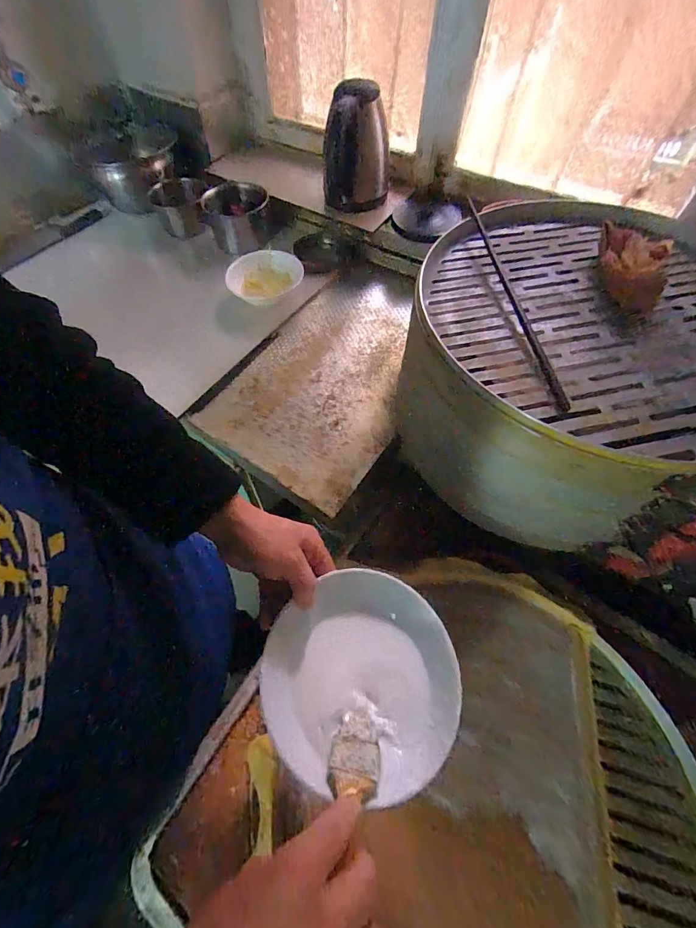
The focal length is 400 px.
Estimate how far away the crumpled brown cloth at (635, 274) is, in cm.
54.5
